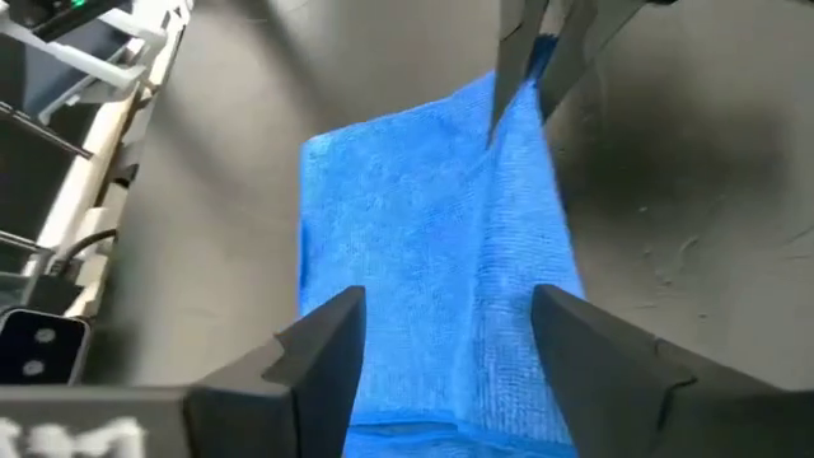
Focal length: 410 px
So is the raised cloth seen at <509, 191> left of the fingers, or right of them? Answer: right
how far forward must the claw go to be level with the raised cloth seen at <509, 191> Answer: about 31 mm
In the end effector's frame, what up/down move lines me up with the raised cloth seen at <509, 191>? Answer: 22 mm up
